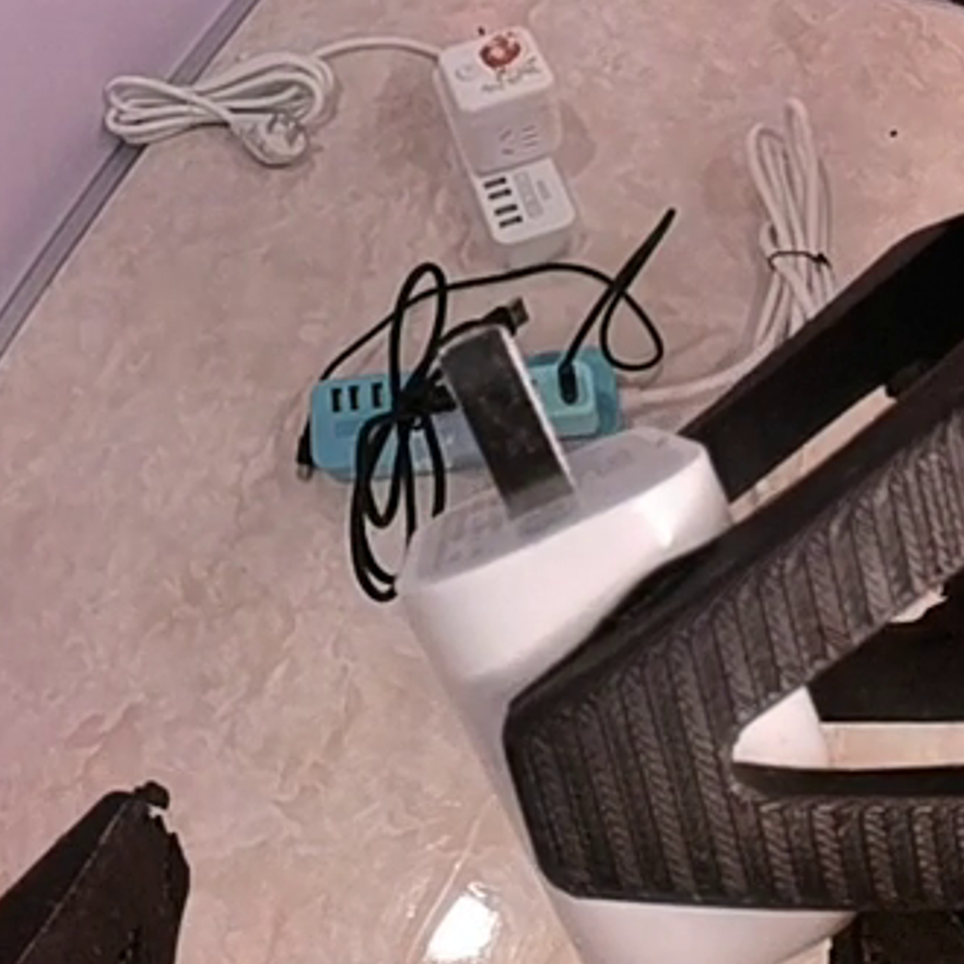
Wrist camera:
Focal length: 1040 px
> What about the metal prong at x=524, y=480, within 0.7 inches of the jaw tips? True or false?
False
